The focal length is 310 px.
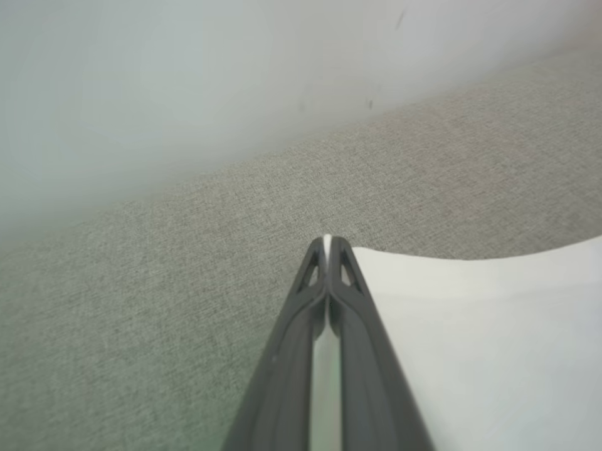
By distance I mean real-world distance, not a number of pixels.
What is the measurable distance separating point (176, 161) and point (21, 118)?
11.7cm

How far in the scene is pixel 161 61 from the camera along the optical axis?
23.9cm

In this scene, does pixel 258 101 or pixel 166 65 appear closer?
pixel 166 65

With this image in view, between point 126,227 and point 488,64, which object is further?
point 488,64

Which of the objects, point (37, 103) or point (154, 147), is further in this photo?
point (154, 147)

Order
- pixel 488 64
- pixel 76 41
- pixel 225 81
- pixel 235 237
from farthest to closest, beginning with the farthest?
pixel 488 64
pixel 225 81
pixel 76 41
pixel 235 237

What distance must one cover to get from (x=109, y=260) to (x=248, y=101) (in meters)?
0.203

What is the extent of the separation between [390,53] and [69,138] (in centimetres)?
31.2

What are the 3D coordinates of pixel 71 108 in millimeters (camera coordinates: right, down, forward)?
(-177, -90, 237)

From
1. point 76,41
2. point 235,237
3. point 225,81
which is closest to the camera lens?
point 235,237

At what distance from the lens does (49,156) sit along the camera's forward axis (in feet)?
0.834

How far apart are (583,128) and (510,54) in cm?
30.2

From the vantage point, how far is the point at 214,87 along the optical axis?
0.269 m

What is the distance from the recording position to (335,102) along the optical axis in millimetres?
330

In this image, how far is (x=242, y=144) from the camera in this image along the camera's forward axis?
12.58 inches

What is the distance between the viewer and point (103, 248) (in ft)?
0.471

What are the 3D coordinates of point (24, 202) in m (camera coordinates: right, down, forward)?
(-0.241, -0.020, 0.270)

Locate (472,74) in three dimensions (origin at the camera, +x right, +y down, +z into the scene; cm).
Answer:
(22.8, -20.2, 38.3)

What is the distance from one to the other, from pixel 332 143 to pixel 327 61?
158mm

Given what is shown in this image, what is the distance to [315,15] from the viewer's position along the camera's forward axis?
25.9 cm

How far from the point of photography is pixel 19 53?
0.659 feet

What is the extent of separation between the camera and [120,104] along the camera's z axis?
0.249 metres

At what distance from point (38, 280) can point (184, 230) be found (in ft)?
0.228
